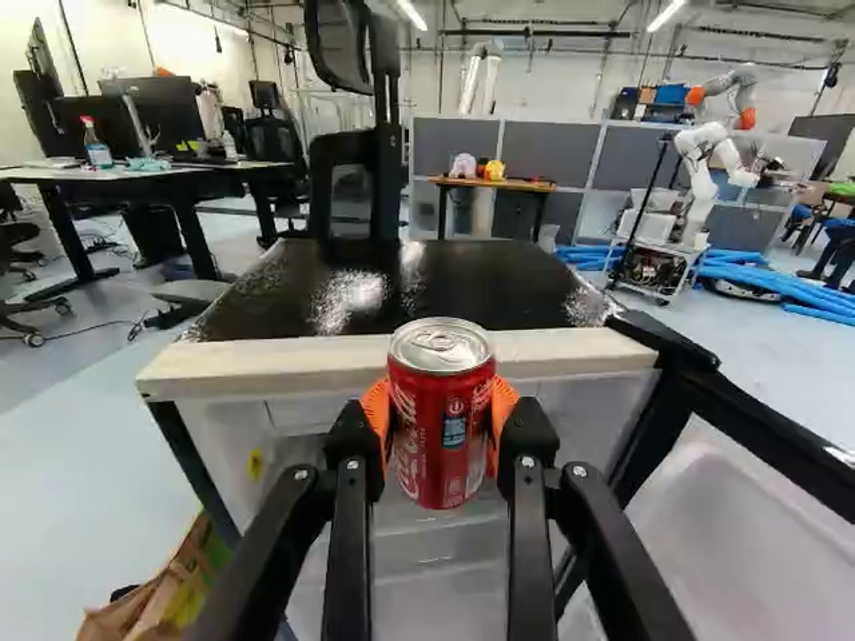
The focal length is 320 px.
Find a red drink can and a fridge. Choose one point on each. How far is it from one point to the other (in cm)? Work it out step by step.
Red drink can: pixel (441, 415), depth ≈ 15.4 cm
Fridge: pixel (401, 541), depth ≈ 54.2 cm
Difference in the image plane ≈ 31.9 cm
Depth difference = 54.2 - 15.4 = 38.8 cm
Total distance = sqrt(difference in the image plane^2 + depth difference^2) = sqrt(31.9^2 + 38.8^2) = 50.2 cm
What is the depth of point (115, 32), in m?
4.75
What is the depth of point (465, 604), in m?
0.65
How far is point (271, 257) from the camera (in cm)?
48.7
